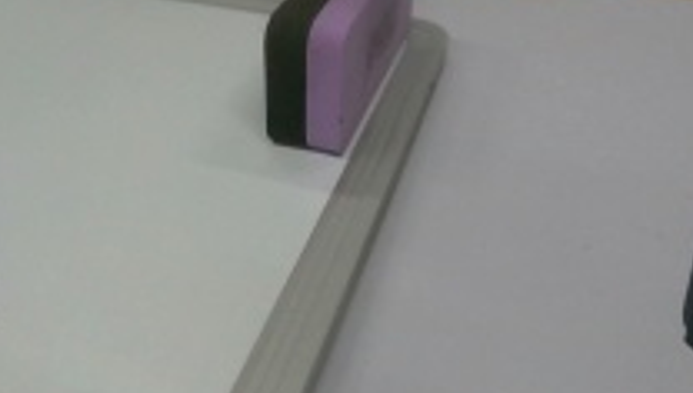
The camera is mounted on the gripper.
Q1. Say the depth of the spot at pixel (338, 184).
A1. Looks like 25.0 centimetres.

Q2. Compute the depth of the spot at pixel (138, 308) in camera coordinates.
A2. About 20.4 centimetres from the camera.

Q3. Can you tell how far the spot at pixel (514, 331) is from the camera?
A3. 21.8 centimetres, roughly.

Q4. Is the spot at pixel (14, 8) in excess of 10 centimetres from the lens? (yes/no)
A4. Yes

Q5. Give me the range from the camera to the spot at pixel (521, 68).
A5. Maybe 33.7 centimetres.

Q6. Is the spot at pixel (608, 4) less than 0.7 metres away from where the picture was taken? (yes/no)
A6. Yes

